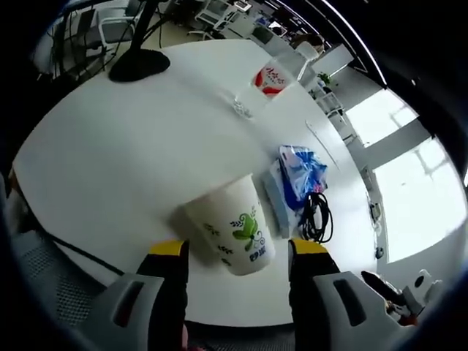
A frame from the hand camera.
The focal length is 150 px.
The estimated width of the tipped white floral paper cup is 5.1 cm.
